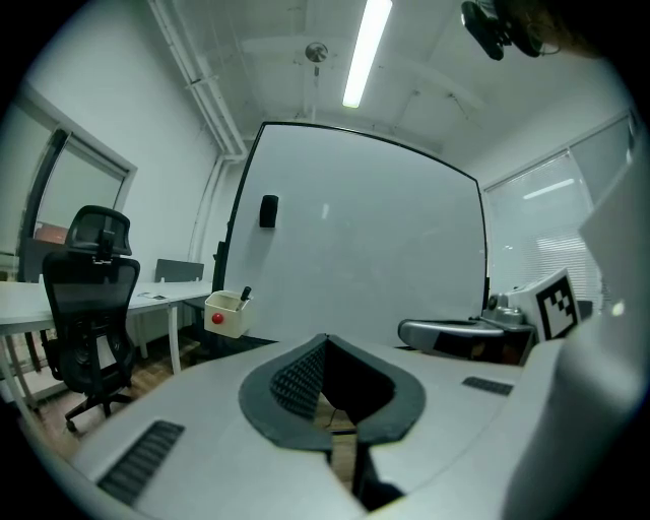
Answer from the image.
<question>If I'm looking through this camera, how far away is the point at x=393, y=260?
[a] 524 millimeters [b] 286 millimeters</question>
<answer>[a] 524 millimeters</answer>
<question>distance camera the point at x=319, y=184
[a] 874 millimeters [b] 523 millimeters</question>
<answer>[b] 523 millimeters</answer>
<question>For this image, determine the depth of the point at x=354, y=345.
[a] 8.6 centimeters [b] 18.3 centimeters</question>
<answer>[a] 8.6 centimeters</answer>
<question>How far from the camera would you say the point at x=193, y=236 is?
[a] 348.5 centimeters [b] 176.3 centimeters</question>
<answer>[b] 176.3 centimeters</answer>
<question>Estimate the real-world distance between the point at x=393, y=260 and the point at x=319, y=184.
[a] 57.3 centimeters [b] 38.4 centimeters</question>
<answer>[b] 38.4 centimeters</answer>
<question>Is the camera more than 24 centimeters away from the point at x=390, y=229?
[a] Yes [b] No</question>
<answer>[a] Yes</answer>
